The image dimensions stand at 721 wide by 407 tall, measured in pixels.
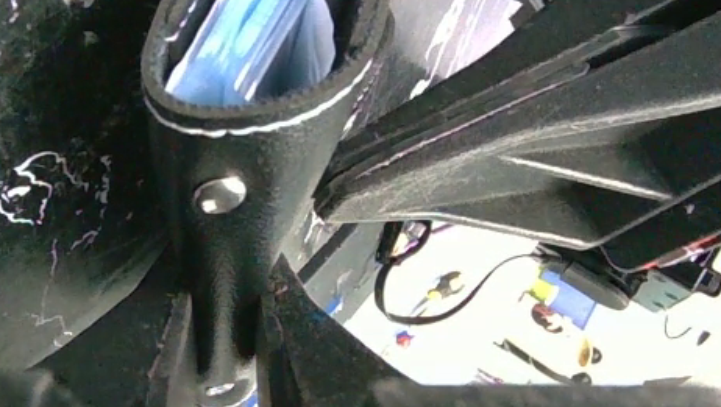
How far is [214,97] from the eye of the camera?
8.4 cm

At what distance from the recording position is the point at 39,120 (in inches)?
3.51

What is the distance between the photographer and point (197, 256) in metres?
0.097

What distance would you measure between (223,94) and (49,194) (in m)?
0.037

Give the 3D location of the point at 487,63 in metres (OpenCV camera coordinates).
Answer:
(0.025, -0.028, 0.139)

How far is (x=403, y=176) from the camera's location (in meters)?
0.137

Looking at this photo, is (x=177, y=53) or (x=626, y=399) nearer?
(x=626, y=399)

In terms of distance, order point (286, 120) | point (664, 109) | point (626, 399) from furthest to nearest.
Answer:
point (664, 109), point (286, 120), point (626, 399)

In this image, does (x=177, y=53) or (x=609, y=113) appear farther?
(x=609, y=113)

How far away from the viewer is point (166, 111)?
2.89 inches

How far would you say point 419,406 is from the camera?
3.4cm

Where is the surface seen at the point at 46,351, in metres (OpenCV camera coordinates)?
(-0.062, 0.030, 0.126)

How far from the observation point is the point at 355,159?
0.456 ft

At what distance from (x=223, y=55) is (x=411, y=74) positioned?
0.175 meters

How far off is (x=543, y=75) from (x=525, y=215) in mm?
45

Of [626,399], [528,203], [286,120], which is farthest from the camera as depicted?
[528,203]

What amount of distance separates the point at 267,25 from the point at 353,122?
0.135 meters

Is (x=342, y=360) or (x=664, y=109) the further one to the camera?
(x=664, y=109)

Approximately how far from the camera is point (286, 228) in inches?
3.89

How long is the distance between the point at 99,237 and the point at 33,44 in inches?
1.93

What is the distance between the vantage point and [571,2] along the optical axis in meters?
0.138

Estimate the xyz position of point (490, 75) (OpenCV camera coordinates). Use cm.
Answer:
(2.5, -2.5, 13.8)

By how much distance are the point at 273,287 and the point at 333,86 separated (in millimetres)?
44
